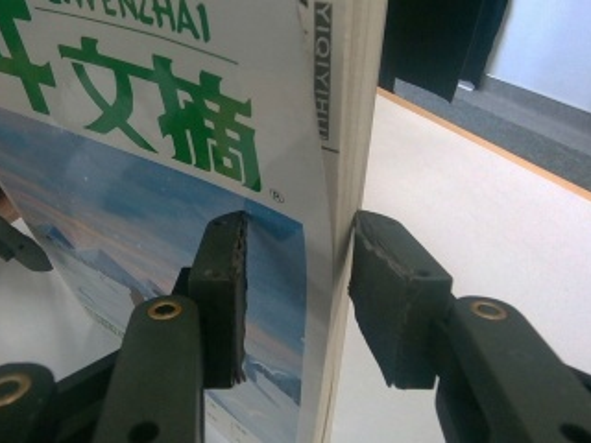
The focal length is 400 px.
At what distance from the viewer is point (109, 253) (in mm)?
193

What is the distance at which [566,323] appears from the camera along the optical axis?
0.924ft

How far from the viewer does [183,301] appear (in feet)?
0.23

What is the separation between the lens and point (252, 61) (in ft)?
0.25

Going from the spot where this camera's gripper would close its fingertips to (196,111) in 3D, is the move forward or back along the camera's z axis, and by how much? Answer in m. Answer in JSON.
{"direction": "back", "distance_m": 0.024}

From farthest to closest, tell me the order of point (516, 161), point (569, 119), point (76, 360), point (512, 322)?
point (569, 119) > point (516, 161) > point (76, 360) > point (512, 322)

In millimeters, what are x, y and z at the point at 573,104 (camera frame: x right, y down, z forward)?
(1069, -453, 1626)

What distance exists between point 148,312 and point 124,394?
1.8cm

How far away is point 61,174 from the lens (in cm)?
16.8

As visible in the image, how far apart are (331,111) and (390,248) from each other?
0.03 m

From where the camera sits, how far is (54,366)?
0.850ft

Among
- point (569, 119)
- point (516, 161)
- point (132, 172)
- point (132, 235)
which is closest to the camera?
point (132, 172)

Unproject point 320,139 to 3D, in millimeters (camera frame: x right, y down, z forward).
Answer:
(5, -16, 79)

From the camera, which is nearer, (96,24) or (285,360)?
(96,24)

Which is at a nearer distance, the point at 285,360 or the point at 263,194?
the point at 263,194

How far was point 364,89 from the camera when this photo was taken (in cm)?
7.6

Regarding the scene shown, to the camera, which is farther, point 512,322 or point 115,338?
point 115,338

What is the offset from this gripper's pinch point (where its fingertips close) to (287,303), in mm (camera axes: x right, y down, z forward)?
(-3, 17, 3)

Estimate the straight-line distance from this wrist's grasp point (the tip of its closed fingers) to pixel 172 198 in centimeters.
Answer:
4.4

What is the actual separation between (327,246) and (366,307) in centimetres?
1.6

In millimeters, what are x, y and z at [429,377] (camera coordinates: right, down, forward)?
(26, 30, 80)

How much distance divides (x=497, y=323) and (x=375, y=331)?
2.6 cm

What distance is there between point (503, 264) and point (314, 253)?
10.81 inches

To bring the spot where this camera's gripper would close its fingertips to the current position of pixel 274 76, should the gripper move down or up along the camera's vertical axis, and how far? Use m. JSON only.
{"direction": "up", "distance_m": 0.034}

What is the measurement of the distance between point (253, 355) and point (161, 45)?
0.12 meters

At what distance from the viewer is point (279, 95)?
0.252 ft

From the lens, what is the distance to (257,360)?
0.527 feet
